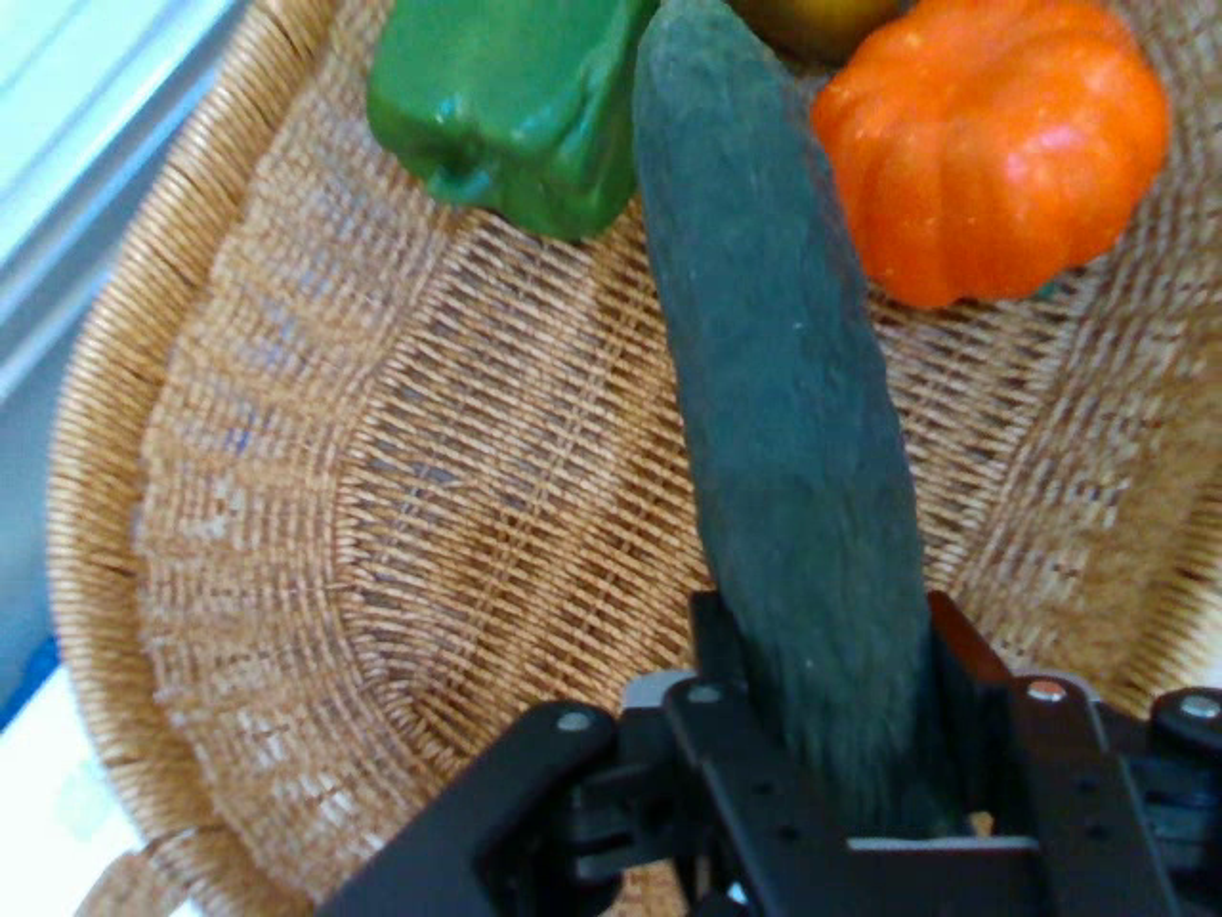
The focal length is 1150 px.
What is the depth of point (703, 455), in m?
0.171
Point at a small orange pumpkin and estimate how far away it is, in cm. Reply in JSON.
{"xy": [995, 144], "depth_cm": 26.3}
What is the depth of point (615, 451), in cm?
33.7
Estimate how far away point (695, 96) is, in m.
0.178
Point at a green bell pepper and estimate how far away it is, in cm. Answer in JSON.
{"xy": [505, 94], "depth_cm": 29.4}
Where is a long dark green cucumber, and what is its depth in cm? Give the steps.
Pixel: (793, 440)
Edge pixels: (688, 441), (888, 398)
Size in pixels = √((888 - 688)² + (441 - 398)²) = 205 px
True size ≈ 3.0 cm
Depth = focal length × true size / size in pixels = 1150 × 3.0 / 205 = 16.8 cm
